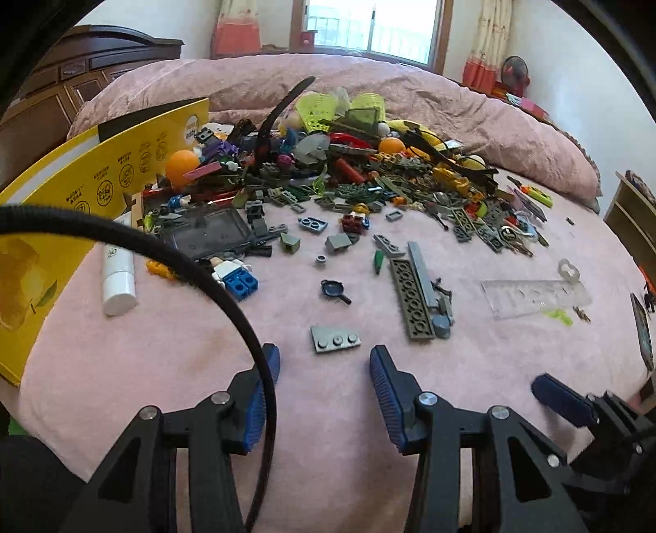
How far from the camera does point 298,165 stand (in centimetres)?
24.7

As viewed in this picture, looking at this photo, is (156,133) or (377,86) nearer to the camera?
(156,133)

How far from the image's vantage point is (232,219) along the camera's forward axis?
182 mm

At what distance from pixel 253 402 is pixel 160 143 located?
0.338 m

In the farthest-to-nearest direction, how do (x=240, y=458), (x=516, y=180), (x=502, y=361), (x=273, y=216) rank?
(x=516, y=180) > (x=273, y=216) > (x=502, y=361) > (x=240, y=458)

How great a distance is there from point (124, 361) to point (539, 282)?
0.339 m

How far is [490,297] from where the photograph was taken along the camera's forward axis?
0.163m

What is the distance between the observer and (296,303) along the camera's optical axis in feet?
0.478

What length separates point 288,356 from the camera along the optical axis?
0.405ft

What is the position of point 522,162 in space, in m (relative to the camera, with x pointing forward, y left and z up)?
(0.419, -0.488, 0.295)

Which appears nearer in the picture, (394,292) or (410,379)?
(410,379)

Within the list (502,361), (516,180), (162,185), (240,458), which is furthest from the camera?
(516,180)

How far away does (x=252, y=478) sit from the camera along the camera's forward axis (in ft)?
0.266

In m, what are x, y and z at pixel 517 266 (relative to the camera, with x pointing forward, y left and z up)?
(0.194, -0.192, 0.016)

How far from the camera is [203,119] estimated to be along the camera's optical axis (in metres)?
0.343

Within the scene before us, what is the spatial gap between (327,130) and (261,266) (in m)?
0.260

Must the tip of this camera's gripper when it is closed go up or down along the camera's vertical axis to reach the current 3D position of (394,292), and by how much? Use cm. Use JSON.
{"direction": "up", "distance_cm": 2.8}

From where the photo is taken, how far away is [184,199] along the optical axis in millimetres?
192

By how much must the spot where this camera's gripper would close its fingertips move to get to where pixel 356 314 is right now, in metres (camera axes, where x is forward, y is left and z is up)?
(0.014, -0.020, 0.017)

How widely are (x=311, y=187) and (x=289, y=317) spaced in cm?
16.6

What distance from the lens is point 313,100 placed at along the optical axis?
0.969 ft

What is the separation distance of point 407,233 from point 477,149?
0.424 m

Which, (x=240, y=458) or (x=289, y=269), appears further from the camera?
(x=289, y=269)

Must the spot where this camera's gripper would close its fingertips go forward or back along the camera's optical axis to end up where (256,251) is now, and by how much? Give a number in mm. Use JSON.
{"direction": "forward", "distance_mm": 40}

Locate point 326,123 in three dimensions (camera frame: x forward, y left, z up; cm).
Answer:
(30.0, -0.4, 22.3)

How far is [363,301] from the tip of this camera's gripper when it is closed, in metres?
0.040

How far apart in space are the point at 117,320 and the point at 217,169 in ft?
0.503
